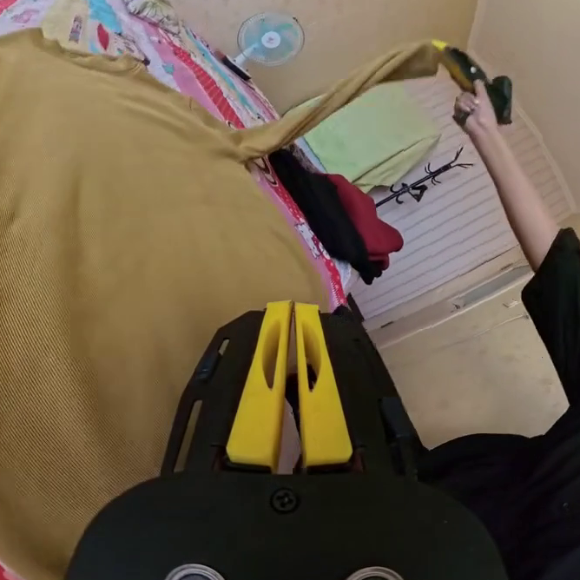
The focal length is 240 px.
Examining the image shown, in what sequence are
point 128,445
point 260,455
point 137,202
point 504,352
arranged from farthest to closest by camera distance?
point 504,352, point 137,202, point 128,445, point 260,455

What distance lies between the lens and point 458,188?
2.078 meters

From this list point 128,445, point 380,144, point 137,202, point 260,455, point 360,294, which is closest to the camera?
point 260,455

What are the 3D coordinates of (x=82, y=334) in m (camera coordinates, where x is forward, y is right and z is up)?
(0.093, -0.102, -0.019)

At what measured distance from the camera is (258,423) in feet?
0.218

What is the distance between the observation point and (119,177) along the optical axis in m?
0.156

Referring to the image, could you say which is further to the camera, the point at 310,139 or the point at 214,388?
the point at 310,139

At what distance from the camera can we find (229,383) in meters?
0.079

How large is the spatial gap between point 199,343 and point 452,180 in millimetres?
2846

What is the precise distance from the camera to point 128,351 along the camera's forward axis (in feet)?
0.365

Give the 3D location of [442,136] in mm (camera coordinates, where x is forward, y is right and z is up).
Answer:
(1977, 1550, 1625)

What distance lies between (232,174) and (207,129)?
82 millimetres

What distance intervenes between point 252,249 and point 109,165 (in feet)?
0.542

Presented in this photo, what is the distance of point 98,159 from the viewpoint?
14.4 centimetres

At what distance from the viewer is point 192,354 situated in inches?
5.72

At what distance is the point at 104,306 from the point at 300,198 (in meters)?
0.538

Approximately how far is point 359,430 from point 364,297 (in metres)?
2.819

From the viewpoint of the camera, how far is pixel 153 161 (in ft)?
0.646

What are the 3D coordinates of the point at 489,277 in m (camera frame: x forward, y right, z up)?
(2.090, 2.110, 0.179)

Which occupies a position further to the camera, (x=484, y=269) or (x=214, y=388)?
(x=484, y=269)

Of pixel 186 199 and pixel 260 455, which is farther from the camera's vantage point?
pixel 186 199

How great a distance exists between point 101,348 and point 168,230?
0.358ft

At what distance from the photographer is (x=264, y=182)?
0.480 metres
